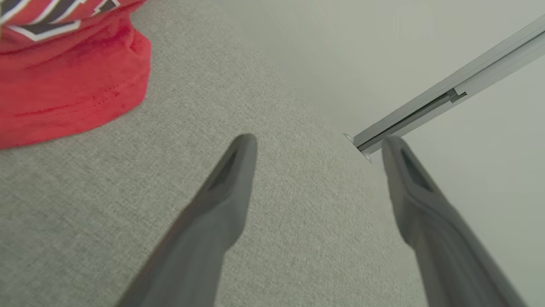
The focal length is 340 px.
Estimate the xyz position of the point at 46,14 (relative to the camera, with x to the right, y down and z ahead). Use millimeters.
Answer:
(-104, -65, 164)

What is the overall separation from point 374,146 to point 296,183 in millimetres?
532

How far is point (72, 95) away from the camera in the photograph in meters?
0.202

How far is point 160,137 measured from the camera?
0.768 feet

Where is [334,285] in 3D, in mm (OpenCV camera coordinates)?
(50, 106, 271)

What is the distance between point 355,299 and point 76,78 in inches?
10.04

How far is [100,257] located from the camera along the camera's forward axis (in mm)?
178

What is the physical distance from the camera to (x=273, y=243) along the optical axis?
251mm

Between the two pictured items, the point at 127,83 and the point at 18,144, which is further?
the point at 127,83

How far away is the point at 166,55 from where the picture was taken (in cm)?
27.9

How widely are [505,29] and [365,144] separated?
38.9 centimetres

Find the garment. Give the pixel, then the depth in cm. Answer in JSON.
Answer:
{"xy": [31, 85], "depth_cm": 18.4}

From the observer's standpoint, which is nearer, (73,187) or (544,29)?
(73,187)

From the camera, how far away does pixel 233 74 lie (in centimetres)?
33.4

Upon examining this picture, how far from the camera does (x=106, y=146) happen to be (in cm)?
20.6

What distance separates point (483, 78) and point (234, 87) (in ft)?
1.838

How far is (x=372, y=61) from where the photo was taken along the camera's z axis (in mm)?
661

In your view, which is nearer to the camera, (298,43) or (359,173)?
(359,173)
